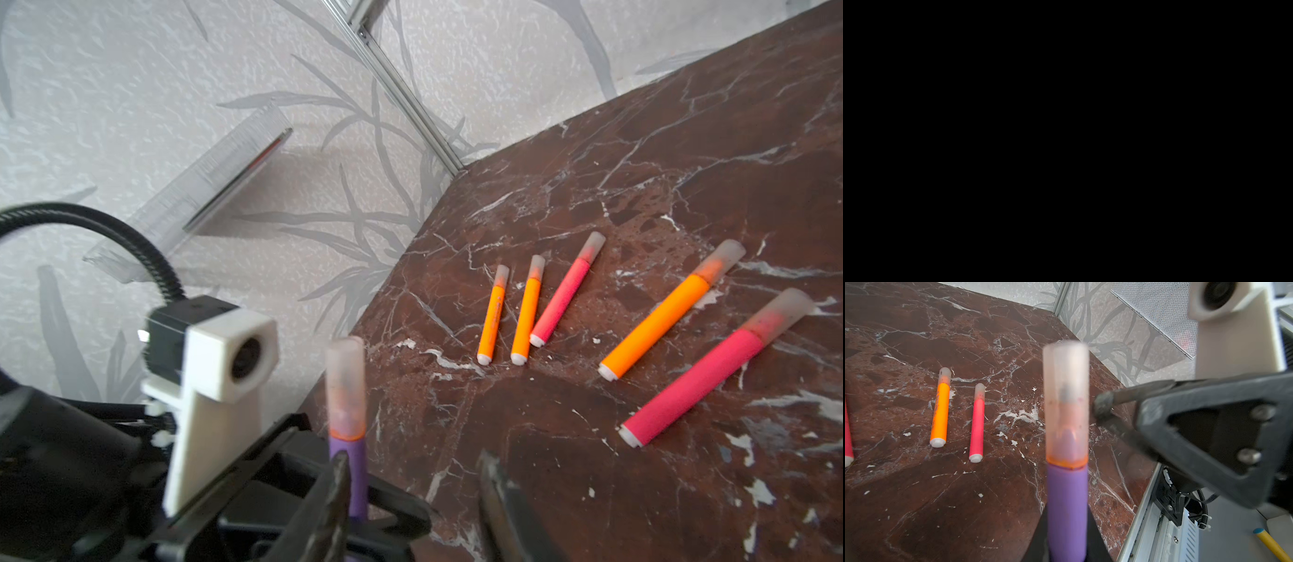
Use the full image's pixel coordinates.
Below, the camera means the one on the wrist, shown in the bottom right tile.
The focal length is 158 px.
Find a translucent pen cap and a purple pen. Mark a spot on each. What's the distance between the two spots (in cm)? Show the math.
Translucent pen cap: pixel (1066, 398), depth: about 4.7 cm
Purple pen: pixel (1067, 507), depth: about 5.1 cm
Gap in the image plane: about 3.3 cm
Depth gap = 5.1 - 4.7 = 0.4 cm
Total distance = sqrt(gap in the image plane^2 + depth gap^2) = sqrt(3.3^2 + 0.4^2) = 3.3 cm
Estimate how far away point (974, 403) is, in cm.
25.2
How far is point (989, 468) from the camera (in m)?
0.215
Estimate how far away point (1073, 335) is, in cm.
68.7
